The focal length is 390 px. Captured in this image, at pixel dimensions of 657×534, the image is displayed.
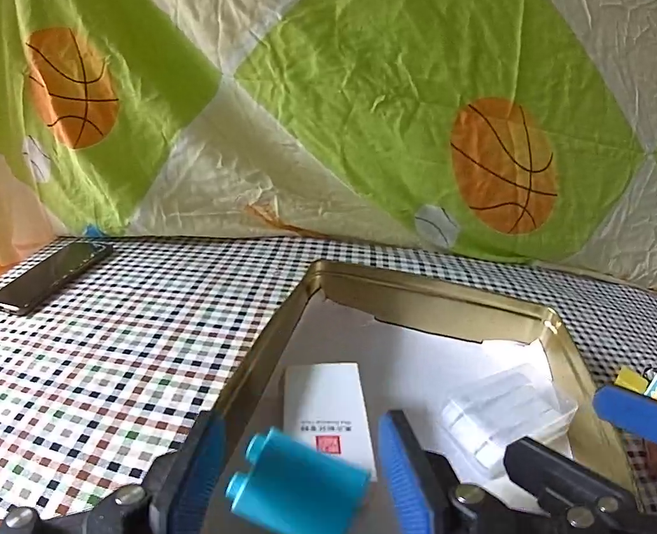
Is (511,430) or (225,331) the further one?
(225,331)

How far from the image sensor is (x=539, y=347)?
26.8 centimetres

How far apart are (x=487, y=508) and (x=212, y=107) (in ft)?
1.417

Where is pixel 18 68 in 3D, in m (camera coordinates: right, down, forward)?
(-0.371, -0.270, 0.322)

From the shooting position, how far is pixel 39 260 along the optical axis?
38.3cm

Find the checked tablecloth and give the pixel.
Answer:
(25,395)

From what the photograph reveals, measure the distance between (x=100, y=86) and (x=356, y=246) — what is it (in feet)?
1.186

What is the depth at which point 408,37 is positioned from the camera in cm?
35.1

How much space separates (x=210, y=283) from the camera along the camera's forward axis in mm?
359

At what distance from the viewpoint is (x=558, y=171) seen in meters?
0.408

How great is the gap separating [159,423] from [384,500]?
0.131 m

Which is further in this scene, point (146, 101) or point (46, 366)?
point (146, 101)

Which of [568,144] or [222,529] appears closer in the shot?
[222,529]

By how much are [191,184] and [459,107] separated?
31.1 cm

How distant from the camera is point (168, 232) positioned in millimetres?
433

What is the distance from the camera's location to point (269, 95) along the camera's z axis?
1.267 feet

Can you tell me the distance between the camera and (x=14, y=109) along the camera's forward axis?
34.9 centimetres

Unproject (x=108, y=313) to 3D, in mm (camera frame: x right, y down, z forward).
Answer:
(-187, 35, 293)
